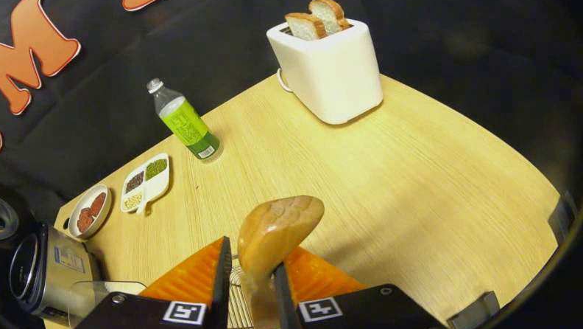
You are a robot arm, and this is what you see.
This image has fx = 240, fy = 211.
Locate a white toaster and estimate the distance from the camera (m). Return JSON.
Answer: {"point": [330, 65], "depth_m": 0.290}
Is a wooden table in the frame? Return JSON.
Answer: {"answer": true}
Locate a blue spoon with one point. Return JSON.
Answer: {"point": null}
Give a pixel on a small bowl, and its distance along the optical axis in m. Return JSON.
Answer: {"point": [91, 212], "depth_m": 0.464}
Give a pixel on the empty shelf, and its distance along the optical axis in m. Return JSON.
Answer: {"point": null, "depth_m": null}
Depth reading at point 422,175? (Unit: m) Return JSON.
Answer: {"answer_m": 0.274}
